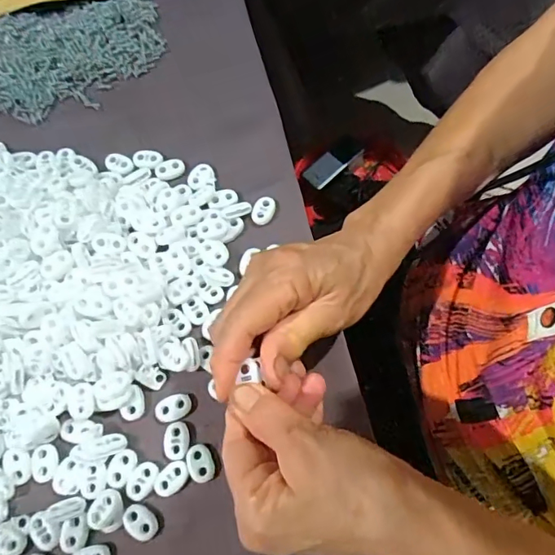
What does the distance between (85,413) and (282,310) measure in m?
0.15

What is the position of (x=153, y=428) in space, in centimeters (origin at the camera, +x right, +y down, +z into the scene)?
(-7.7, 9.5, 32.4)

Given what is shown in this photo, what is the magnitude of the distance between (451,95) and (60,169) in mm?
833

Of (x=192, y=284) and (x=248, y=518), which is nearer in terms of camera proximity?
(x=248, y=518)

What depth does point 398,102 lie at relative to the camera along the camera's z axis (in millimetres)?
1073

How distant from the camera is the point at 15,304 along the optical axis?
13.13 inches

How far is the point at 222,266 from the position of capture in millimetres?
350

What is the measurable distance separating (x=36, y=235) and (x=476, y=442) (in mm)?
318

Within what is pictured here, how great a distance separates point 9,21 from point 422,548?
20.25 inches

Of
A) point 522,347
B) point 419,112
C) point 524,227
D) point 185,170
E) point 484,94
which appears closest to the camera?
point 522,347

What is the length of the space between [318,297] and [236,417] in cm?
7.5

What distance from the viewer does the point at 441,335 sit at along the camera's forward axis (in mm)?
331

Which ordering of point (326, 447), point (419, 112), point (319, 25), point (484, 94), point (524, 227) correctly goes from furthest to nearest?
point (419, 112) > point (319, 25) > point (484, 94) > point (524, 227) > point (326, 447)

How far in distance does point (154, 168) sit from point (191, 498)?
0.23 metres

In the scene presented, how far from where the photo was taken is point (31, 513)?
31.2 centimetres

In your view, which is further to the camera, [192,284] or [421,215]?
[192,284]

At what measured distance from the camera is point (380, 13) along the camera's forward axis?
73.4 centimetres

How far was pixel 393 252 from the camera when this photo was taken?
0.29 meters

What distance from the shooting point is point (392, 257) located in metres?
0.29

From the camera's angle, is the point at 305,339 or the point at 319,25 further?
the point at 319,25

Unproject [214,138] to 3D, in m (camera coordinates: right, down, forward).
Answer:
(-0.049, -0.111, 0.399)

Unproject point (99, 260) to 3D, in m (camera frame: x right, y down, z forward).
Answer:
(-0.120, -0.012, 0.348)

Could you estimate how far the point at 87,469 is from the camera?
1.031ft
